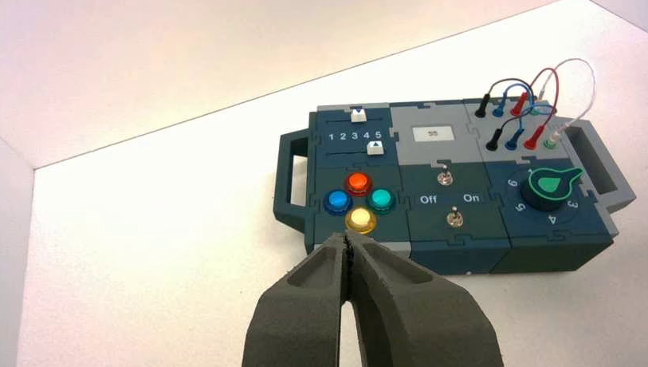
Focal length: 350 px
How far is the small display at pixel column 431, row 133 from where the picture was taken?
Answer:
~44.0 centimeters.
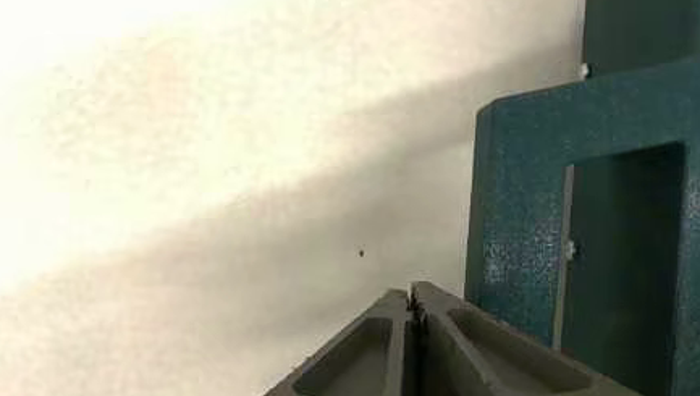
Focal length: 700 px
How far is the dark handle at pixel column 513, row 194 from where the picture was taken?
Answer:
~12.9 centimeters.
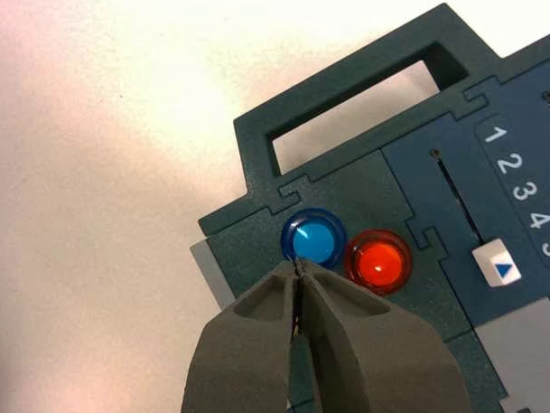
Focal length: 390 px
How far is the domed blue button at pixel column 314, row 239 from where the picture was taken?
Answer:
~18.6 centimeters.
